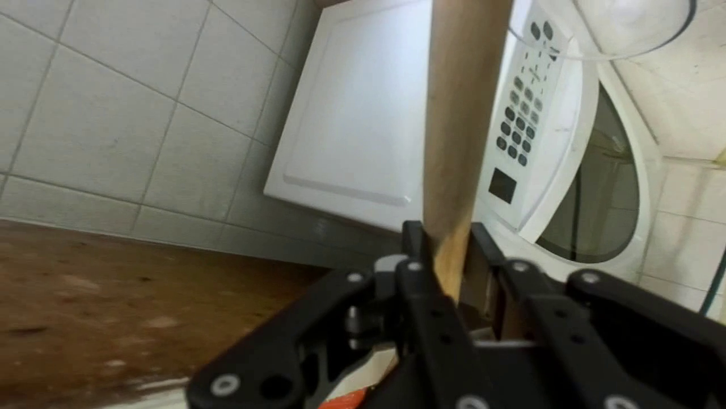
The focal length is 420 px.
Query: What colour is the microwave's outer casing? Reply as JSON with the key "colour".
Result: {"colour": "white"}
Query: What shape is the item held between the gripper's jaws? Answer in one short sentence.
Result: It is long and straight, like a stick.
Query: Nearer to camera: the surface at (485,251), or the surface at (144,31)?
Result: surface at (485,251)
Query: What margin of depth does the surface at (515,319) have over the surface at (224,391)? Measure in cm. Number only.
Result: 3.3
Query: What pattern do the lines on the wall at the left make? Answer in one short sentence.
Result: The lines between the tiles make a grid pattern.
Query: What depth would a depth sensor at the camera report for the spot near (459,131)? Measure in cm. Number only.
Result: 12.8
